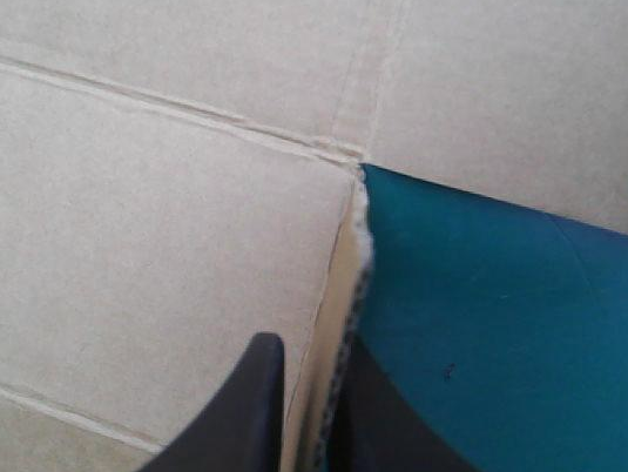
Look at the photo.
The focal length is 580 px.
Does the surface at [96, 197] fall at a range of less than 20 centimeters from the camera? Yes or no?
yes

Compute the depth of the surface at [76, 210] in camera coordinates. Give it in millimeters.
Seen from the camera, the surface at [76, 210] lies at a depth of 176 millimeters.

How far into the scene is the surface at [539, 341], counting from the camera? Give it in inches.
Measured from the camera, the surface at [539, 341] is 6.1 inches away.

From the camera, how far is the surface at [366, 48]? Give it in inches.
The z-distance from the camera to the surface at [366, 48] is 5.7 inches.

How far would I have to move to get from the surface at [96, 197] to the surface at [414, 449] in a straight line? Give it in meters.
Measured in 3D, the distance from the surface at [96, 197] to the surface at [414, 449] is 0.130 meters.

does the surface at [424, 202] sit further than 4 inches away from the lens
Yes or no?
yes

